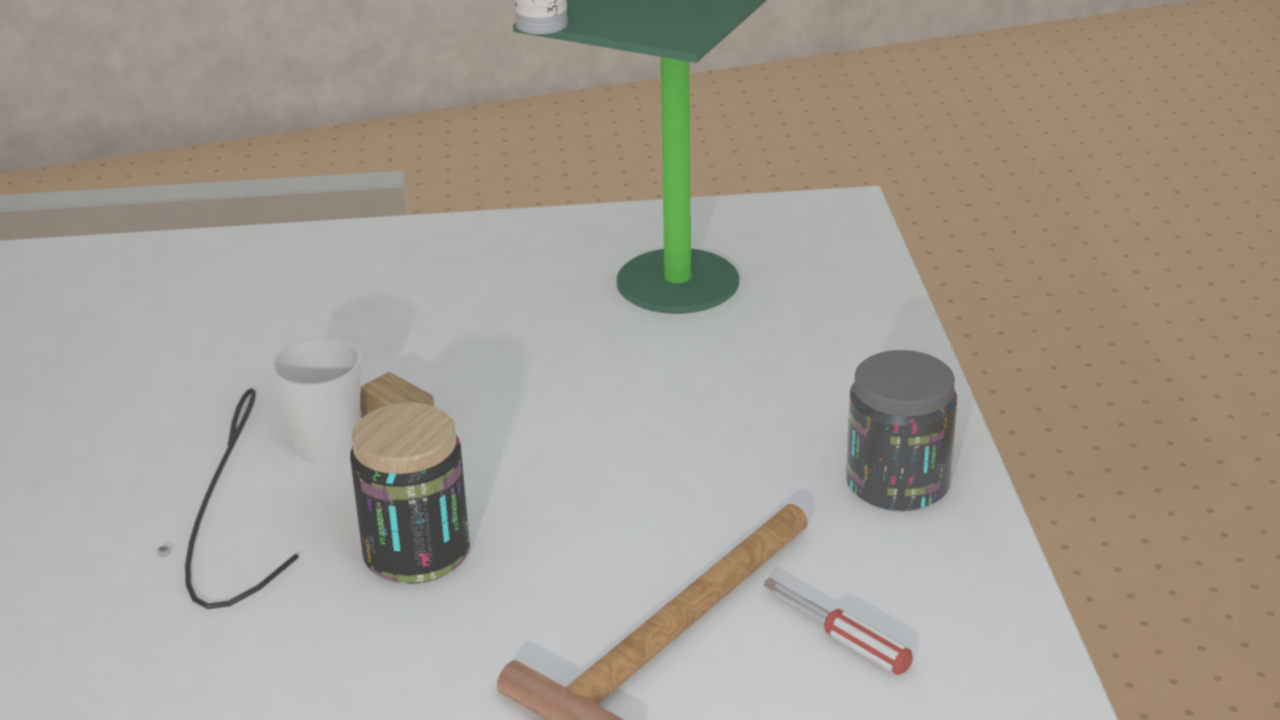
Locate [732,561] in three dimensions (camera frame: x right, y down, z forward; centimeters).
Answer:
(7.2, 15.6, 143.6)

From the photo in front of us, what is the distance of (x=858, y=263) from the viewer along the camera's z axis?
1880 mm

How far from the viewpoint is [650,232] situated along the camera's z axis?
1.946 meters

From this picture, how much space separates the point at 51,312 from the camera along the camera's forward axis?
6.014 ft

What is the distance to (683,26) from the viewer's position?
62.89 inches

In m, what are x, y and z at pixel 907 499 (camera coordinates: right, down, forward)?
(0.219, 0.114, 1.513)

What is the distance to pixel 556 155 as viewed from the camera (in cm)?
366.6

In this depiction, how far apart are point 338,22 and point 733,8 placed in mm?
2211

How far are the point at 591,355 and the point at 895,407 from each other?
1.216 feet

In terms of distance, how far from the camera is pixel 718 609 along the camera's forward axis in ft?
4.681

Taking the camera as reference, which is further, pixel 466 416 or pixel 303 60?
pixel 303 60

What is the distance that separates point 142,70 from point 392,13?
0.504 metres

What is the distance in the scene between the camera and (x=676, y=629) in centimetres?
138.2

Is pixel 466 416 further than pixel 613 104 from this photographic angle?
No

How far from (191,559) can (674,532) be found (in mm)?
390

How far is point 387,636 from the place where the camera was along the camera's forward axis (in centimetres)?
140.9
